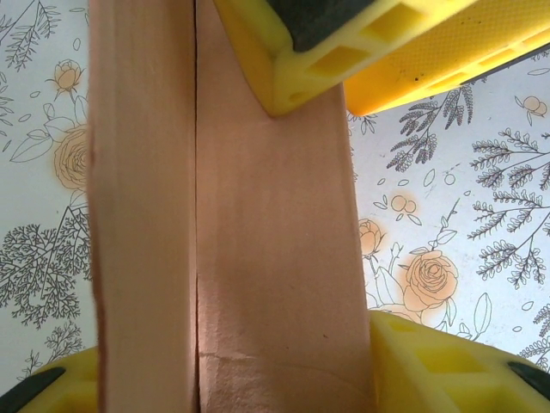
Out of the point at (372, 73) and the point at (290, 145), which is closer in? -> point at (290, 145)
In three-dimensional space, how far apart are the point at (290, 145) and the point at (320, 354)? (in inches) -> 1.8
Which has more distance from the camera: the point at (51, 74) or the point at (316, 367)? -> point at (51, 74)
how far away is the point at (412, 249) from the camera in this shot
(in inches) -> 7.0
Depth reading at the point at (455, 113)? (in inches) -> 7.6
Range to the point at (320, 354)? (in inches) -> 2.7
